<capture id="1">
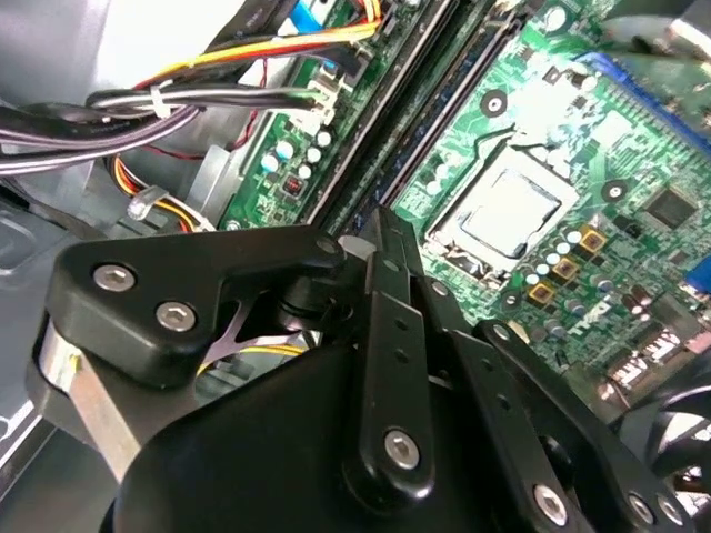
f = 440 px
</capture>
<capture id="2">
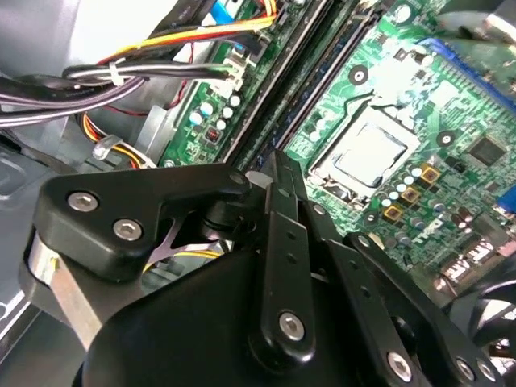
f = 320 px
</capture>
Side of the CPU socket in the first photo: right.
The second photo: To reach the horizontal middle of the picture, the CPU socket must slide left.
